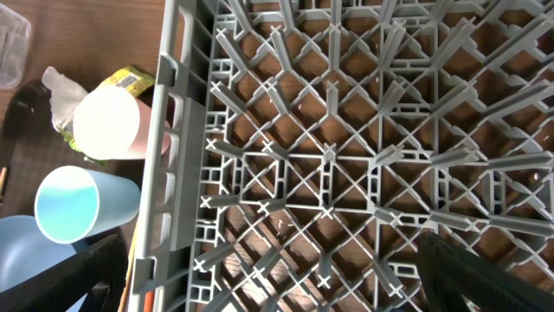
From the wrist camera, does the pale pink cup at <112, 113> show up left or right of the gripper? Reply in plain English.
=> Should be left.
Determine the axial distance between the fingertips and the pale pink cup at <112, 113>. I need it in cm. Reply in plain English.
=> Roughly 20.4cm ahead of the tips.
